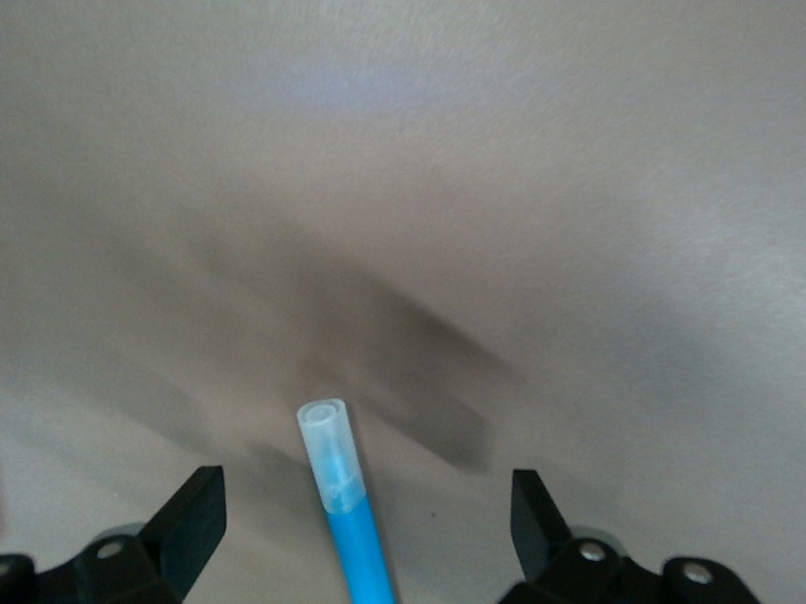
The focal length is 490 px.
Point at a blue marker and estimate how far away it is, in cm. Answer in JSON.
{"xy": [360, 548], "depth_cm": 16.8}
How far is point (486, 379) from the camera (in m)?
0.15
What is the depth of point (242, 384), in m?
0.16
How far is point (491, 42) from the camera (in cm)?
11.9
